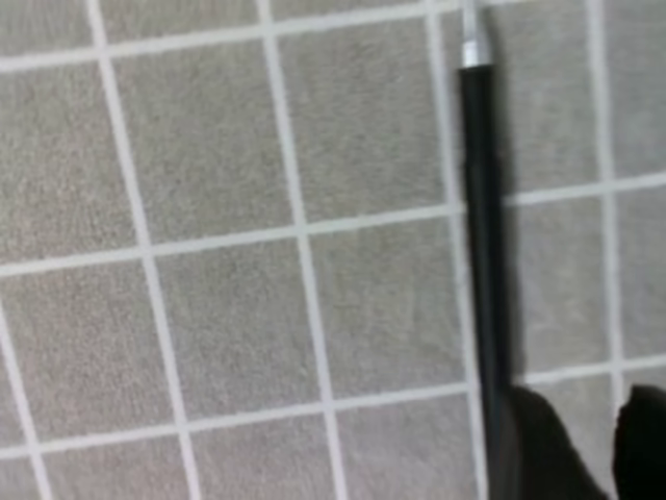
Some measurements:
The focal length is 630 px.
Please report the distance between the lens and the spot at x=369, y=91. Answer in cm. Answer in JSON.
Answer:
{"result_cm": 15}
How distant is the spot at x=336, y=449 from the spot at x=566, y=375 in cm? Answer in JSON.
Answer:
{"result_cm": 7}
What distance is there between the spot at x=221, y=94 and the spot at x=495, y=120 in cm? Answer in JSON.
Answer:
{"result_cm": 7}
